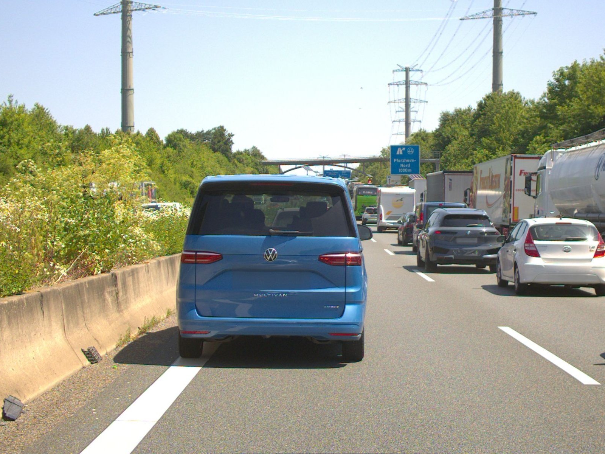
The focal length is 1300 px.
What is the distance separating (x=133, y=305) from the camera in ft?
50.5

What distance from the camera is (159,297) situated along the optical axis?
1766 centimetres

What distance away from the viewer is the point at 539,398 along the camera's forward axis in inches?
424

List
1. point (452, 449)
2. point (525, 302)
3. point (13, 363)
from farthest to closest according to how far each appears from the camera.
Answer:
point (525, 302)
point (13, 363)
point (452, 449)

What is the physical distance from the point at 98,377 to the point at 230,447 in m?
3.58

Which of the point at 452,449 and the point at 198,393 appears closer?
the point at 452,449

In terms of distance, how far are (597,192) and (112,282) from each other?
2322 centimetres

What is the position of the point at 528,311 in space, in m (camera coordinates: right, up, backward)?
(3.58, -1.33, -20.54)

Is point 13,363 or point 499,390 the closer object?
point 13,363

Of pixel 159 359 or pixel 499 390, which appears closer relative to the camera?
pixel 499 390

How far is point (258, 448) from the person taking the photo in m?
8.37

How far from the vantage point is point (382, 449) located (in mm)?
8266

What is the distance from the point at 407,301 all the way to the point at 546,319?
148 inches

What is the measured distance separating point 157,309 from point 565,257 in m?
9.79

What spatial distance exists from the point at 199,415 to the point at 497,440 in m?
2.23

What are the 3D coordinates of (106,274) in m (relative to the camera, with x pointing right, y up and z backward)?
(-2.17, -0.52, -14.42)

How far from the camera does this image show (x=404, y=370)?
1240 centimetres

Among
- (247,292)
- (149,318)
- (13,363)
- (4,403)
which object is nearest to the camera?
(4,403)

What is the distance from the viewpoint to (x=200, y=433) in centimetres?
892

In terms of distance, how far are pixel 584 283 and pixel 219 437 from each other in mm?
16304

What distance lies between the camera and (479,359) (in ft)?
44.3

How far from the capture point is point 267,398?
1055 centimetres

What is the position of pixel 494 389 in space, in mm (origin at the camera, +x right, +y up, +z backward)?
(1679, -1410, -11330)
